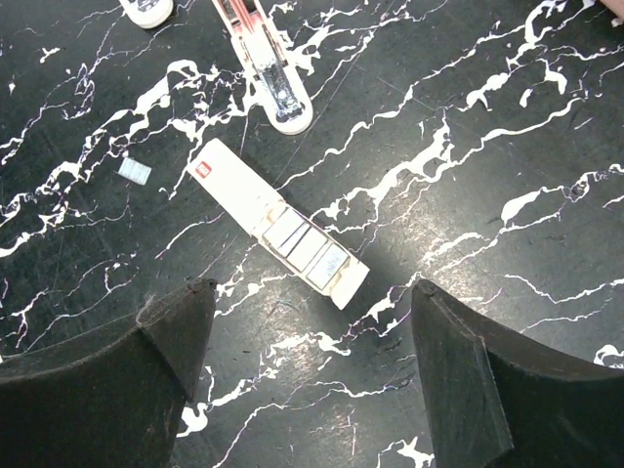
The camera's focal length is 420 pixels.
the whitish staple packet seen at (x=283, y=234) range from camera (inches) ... 9.9
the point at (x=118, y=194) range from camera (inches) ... 11.2
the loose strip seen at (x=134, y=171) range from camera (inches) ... 11.1
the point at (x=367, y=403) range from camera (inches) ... 9.9
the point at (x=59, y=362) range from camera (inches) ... 3.0
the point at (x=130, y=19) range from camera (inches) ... 11.3
